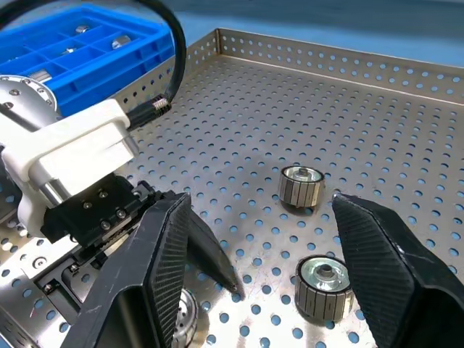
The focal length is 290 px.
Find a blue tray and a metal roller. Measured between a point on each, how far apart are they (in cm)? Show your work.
Blue tray: pixel (92, 72), depth ≈ 32.1 cm
Metal roller: pixel (300, 183), depth ≈ 22.1 cm
Gap in the image plane ≈ 24.2 cm
Depth gap = 32.1 − 22.1 = 10.0 cm
Straight-line distance = √(gap in the image plane² + depth gap²) = √(24.2² + 10.0²) = 26.2 cm
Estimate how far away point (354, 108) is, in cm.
32.1
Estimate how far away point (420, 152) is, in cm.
26.7
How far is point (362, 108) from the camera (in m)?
0.32
